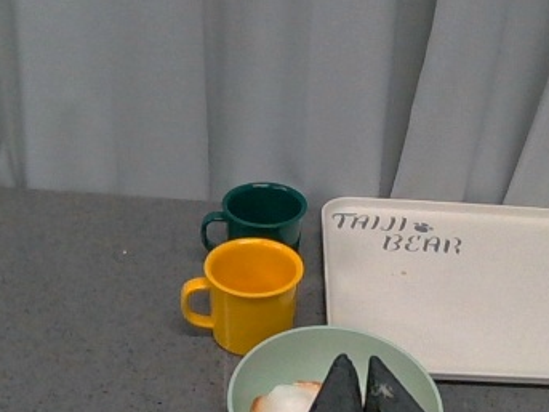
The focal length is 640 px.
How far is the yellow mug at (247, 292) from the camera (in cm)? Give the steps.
Real size ≈ 9.3 cm
Endpoints: (214, 335), (285, 245)
Size in pixels = √((285 − 214)² + (335 − 245)²) = 115 px
Depth = focal length × real size / size in pixels = 640 × 9.3 / 115 = 51.8 cm
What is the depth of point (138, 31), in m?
0.622
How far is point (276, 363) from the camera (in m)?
0.449
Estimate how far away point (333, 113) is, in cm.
66.2
